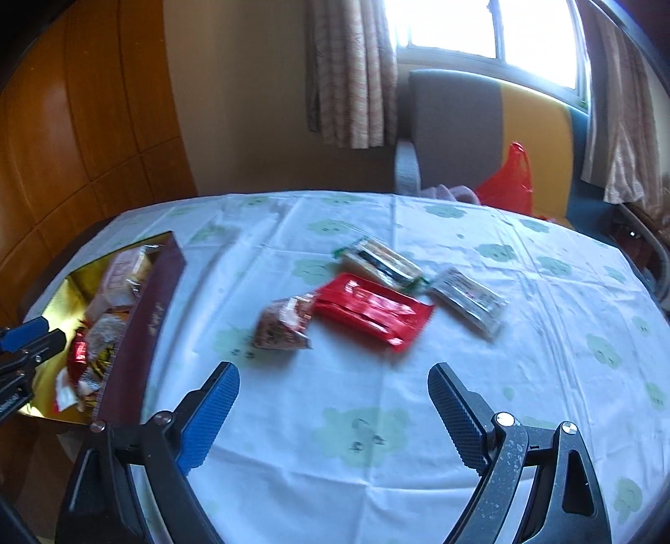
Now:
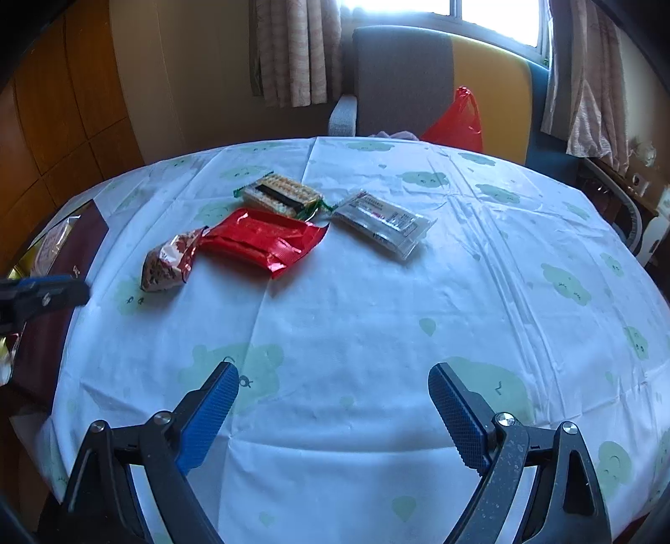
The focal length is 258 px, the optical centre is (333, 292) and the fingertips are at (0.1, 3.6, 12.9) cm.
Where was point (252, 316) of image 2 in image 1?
[377, 384]
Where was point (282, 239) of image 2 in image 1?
[396, 314]
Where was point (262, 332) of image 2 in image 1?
[388, 399]
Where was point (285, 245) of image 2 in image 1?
[400, 321]
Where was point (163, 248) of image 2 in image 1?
[281, 311]
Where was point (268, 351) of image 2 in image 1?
[395, 415]
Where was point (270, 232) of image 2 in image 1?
[382, 305]
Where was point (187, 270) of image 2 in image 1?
[305, 334]
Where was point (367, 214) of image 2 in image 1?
[461, 293]
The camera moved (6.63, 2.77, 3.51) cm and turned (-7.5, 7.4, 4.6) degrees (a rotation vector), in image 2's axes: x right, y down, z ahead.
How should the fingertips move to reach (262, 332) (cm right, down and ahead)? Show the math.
Same point in image 1: (388, 399)
Lens distortion: too large to triangulate
Depth by eye: about 15.4 cm
Right of the camera: about -4.4 cm
Down from the camera: about 2.5 cm
From the fingertips = (right, down, depth) - fingertips = (-4.4, 2.5, 15.4) - (0.1, 3.6, 12.9) = (-4.5, -1.1, 2.5) cm
Between the fingers? no
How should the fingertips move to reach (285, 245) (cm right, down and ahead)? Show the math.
Same point in image 1: (400, 321)
Lens distortion: small
Corrected for the turn = (400, 321) rotated by (7.5, -7.4, -4.6) degrees = (366, 283)
Disparity in x = 366 - 285 = 81 px
Pixels from centre = 366 - 333 = 33 px
Depth = (focal length * move right - pixels from centre * move ahead) / disparity = (258 * 6.63 - 33 * 3.51) / 81 = (1710.54 - 115.83) / 81 = 1594.71 / 81 = 19.7 cm
Right of the camera = (x - centre x) * depth / focal length = (285 - 333) * 19.7 / 258 = -3.7 cm
Down from the camera = (y - centre y) * depth / focal length = (245 - 292) * 19.7 / 258 = -3.6 cm
From the fingertips = (right, down, depth) - fingertips = (-3.7, -3.6, 19.7) - (0.1, 3.6, 12.9) = (-3.8, -7.2, 6.8) cm
Between the fingers? no
